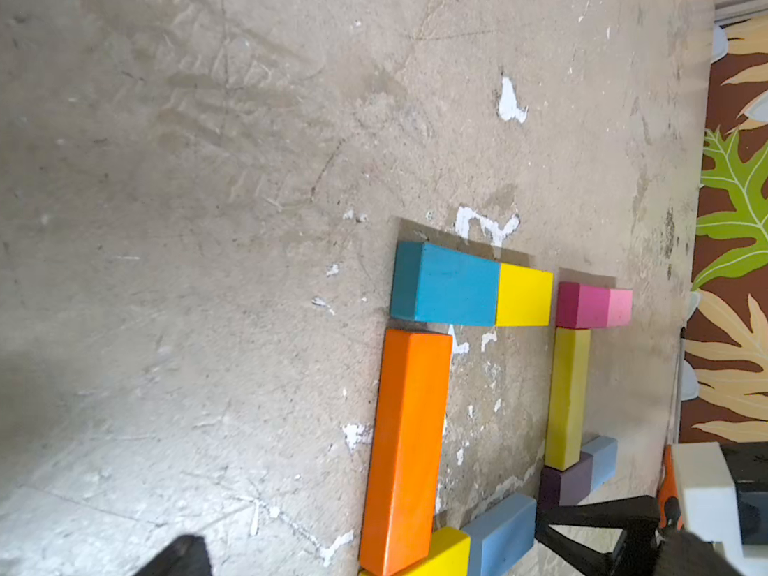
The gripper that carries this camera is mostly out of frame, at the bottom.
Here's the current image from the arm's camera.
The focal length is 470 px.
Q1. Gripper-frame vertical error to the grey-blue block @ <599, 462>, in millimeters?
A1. 189 mm down

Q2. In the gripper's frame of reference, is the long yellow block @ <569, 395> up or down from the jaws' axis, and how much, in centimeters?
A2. 11.0 cm down

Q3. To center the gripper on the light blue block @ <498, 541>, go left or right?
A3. right

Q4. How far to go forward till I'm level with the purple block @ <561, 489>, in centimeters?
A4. 16.4 cm

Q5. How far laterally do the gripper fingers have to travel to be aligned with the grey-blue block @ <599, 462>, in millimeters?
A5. 124 mm right

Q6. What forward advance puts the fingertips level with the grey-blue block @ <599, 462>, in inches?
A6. 8.4 in

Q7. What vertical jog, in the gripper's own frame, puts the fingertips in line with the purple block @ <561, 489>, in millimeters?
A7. 162 mm down

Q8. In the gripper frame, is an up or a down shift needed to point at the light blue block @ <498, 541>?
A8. down

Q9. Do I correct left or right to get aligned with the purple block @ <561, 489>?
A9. right

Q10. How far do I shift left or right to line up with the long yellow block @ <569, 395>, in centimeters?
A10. 8.5 cm right

